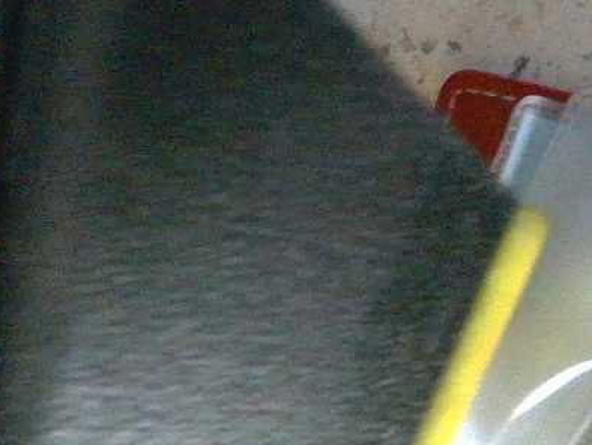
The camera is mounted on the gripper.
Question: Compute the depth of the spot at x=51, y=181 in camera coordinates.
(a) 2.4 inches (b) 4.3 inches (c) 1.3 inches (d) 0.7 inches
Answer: (c) 1.3 inches

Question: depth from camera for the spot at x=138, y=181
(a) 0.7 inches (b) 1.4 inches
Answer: (b) 1.4 inches

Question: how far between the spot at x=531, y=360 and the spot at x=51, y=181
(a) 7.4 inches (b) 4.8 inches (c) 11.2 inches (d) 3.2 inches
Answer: (d) 3.2 inches

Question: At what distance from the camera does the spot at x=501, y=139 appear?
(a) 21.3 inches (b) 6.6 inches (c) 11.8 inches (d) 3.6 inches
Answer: (d) 3.6 inches

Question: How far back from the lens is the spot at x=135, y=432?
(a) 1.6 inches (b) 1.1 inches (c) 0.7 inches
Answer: (a) 1.6 inches

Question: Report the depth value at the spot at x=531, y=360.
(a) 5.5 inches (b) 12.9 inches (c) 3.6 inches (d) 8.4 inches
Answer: (c) 3.6 inches

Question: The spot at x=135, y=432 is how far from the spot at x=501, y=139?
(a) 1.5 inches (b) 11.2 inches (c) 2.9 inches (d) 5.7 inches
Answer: (c) 2.9 inches

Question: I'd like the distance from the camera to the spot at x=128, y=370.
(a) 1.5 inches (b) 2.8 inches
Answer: (a) 1.5 inches

